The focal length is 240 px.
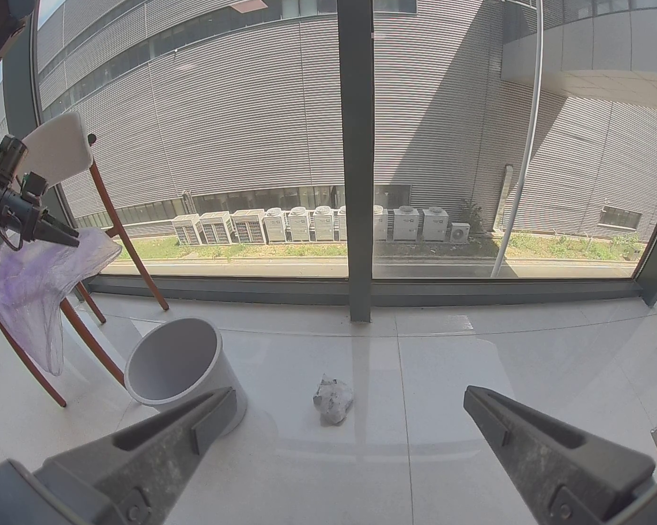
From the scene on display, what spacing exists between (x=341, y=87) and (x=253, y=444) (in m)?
0.809

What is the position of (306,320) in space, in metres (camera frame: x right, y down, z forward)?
(-0.075, 0.195, 0.816)

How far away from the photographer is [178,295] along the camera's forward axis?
3.132ft

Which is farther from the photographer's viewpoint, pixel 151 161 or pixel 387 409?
pixel 151 161

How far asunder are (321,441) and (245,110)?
2.933 ft

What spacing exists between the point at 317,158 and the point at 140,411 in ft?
2.952

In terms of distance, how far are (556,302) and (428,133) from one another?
82.4cm

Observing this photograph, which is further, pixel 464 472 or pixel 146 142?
pixel 146 142

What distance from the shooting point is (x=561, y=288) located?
0.725 meters

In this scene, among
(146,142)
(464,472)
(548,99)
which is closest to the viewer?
(464,472)

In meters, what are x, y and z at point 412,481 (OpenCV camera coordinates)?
(0.166, 0.456, 0.379)

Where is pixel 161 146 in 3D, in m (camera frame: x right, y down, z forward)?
(-0.590, -0.404, 0.729)

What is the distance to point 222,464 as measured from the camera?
0.442 m

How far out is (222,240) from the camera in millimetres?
900

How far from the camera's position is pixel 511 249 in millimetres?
753

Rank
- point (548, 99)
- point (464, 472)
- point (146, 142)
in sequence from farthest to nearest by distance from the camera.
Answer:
point (146, 142) → point (548, 99) → point (464, 472)

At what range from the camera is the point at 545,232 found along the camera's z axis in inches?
27.22

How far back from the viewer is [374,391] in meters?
0.576

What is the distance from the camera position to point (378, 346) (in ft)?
2.285

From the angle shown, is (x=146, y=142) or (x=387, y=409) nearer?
(x=387, y=409)

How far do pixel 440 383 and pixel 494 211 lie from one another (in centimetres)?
57.3

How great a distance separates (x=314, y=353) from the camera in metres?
0.698

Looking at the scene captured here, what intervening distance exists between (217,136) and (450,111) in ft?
2.272
